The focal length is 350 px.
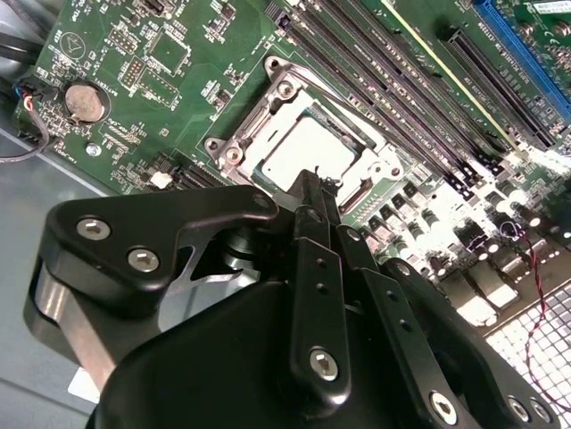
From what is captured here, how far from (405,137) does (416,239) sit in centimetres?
6.8

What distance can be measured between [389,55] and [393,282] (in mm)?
128

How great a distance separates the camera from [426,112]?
0.19m

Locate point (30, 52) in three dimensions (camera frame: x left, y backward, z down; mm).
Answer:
(137, -189, -87)

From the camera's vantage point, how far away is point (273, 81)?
18.5 centimetres

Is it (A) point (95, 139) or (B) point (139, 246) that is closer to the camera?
(B) point (139, 246)

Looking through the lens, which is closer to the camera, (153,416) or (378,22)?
(153,416)

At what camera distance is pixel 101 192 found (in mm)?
212

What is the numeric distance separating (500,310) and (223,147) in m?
0.21

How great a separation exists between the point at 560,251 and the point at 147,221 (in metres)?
0.25

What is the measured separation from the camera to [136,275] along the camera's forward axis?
0.227ft

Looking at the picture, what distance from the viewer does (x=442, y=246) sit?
24.0 centimetres

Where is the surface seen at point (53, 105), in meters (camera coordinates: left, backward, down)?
(0.127, -0.192, -0.059)

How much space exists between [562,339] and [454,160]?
11.8cm

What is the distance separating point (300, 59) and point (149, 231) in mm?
136

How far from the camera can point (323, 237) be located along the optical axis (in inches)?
4.46

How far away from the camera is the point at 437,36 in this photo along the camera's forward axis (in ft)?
0.58

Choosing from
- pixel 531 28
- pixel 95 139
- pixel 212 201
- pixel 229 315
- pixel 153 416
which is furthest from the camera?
pixel 95 139

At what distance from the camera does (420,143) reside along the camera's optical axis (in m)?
0.20

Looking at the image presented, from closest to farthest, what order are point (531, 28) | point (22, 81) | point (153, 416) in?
point (153, 416), point (531, 28), point (22, 81)

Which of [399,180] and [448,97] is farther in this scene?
[399,180]

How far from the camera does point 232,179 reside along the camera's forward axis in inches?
8.38

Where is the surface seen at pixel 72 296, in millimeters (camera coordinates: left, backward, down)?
(43, -71, 17)
